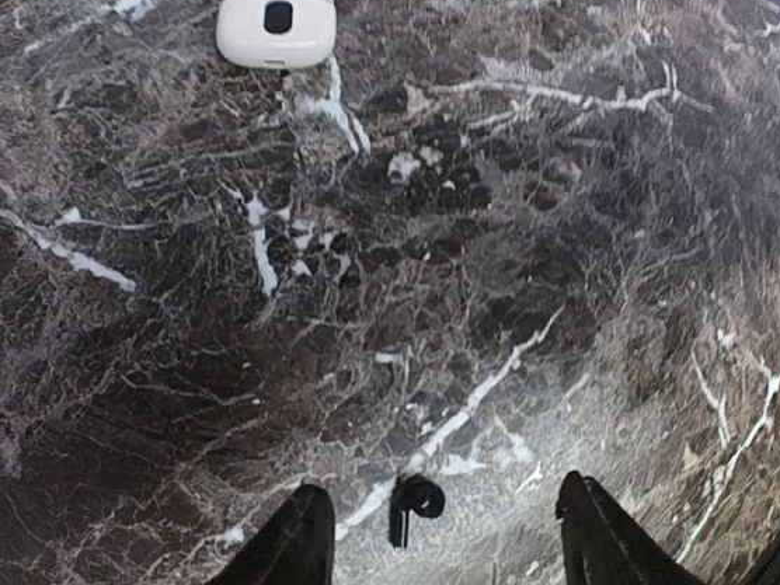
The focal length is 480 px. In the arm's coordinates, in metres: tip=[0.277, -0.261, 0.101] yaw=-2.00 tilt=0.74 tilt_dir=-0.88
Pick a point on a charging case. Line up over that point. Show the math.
Charging case: at (275, 23)
Where the gripper would land: (359, 442)
Error right in the picture ≈ -0.045 m
Error up in the picture ≈ 0.166 m
Picture right, in the arm's axes = (cos(yaw), sin(yaw)) = (cos(-2.00), sin(-2.00)) = (-0.416, -0.909)
Picture up, in the arm's axes = (-sin(yaw), cos(yaw)) = (0.909, -0.416)
Move = error right × picture right + error up × picture up = -0.045 × (-0.416, -0.909) + 0.166 × (0.909, -0.416) = (0.170, -0.028) m
New position = tip + move = (0.277, -0.261) + (0.170, -0.028) = (0.447, -0.289) m
Length of the move = √(0.170² + (-0.028)²) = 0.172 m
Lined up already (within 0.02 m)? 0.172 ≥ 0.02, so no
